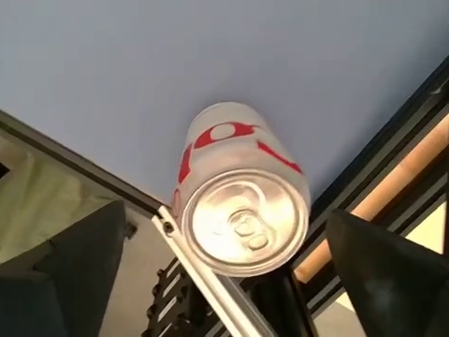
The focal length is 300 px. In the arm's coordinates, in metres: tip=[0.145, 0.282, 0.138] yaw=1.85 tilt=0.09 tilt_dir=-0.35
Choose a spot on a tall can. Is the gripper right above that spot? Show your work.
Tall can: pixel (240, 204)
Going straight down, the gripper lands at: (229, 192)
Error right in the image ≈ 0.005 m
Error up in the image ≈ -0.005 m
Image right, in the arm's axes = (cos(yaw), sin(yaw)) = (cos(1.85), sin(1.85)) = (-0.276, 0.961)
Image up, in the arm's axes = (-sin(yaw), cos(yaw)) = (-0.961, -0.276)
Move = error right * image right + error up * image up = 0.005 * (-0.276, 0.961) + (-0.005) * (-0.961, -0.276) = (0.003, 0.006) m
Target = tip + move = (0.145, 0.282) + (0.003, 0.006) = (0.148, 0.288) m
Length of the move = sqrt(0.003^2 + 0.006^2) = 0.007 m
Lined up (within 0.02 m)? 0.007 < 0.02, so yes
